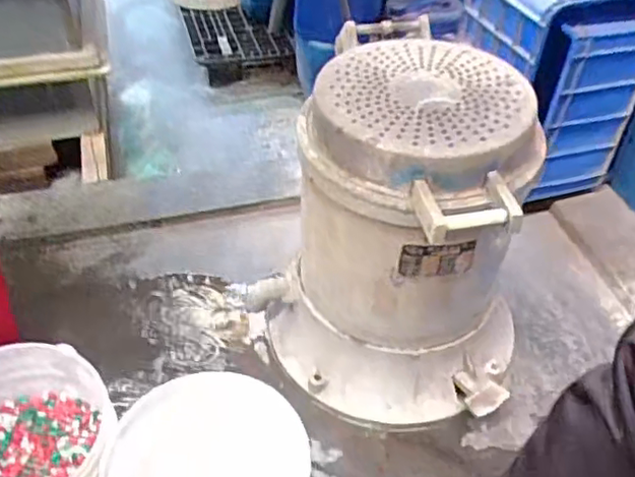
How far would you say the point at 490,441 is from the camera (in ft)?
4.686

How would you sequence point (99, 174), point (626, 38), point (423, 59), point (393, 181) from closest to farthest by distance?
point (393, 181) < point (423, 59) < point (626, 38) < point (99, 174)

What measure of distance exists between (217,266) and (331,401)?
0.564 m

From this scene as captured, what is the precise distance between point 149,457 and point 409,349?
0.592 meters

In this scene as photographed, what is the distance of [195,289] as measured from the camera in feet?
5.712

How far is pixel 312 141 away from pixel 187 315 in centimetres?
63.5

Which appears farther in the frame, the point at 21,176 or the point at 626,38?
the point at 21,176

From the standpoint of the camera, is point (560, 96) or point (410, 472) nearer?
point (410, 472)

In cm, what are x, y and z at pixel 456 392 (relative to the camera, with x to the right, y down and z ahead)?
(31.0, 34.2, 144.7)

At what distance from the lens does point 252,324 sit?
1.560m

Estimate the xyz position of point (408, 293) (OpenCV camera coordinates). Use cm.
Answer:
(18.7, 11.2, 133.0)

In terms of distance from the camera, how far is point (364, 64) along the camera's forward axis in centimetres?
124.5

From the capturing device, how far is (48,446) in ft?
3.754

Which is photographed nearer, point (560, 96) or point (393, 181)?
point (393, 181)

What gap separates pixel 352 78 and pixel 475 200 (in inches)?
12.77

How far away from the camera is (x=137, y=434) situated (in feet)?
3.392

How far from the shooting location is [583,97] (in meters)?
1.748

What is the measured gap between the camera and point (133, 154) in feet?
7.384

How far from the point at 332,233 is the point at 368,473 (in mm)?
512

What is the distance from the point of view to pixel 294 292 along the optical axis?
148.8 centimetres

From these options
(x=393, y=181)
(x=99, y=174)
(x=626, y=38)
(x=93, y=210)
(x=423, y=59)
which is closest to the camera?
(x=393, y=181)

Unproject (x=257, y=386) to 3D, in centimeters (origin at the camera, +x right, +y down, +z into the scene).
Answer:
(-10.3, 25.4, 111.3)

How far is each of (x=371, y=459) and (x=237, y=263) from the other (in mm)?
712
